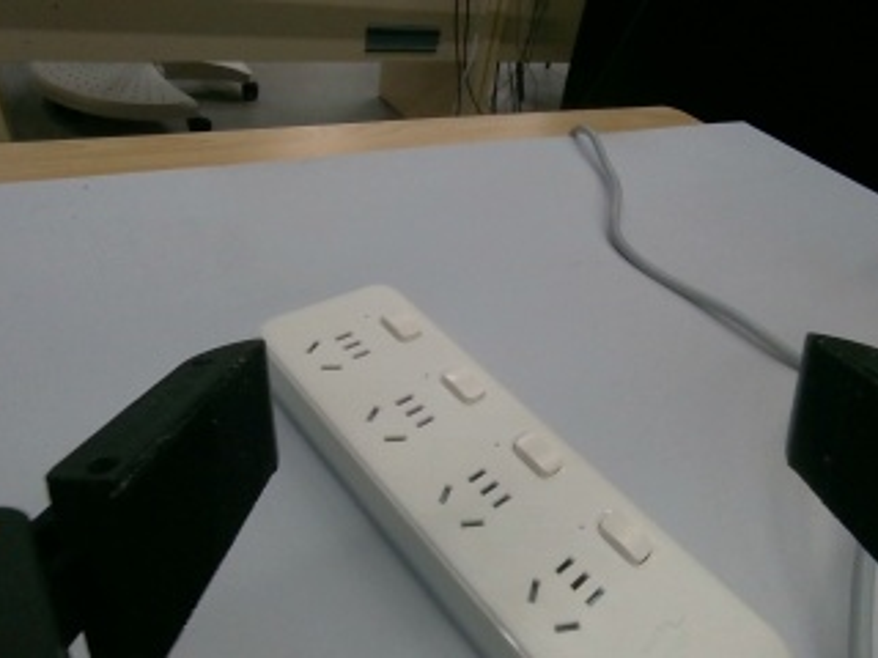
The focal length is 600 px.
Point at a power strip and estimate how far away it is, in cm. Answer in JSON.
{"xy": [561, 577], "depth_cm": 18.6}
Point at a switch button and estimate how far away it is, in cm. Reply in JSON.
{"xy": [621, 530], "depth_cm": 20.1}
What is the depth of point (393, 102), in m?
2.072
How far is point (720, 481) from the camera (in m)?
0.268
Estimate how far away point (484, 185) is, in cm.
45.0
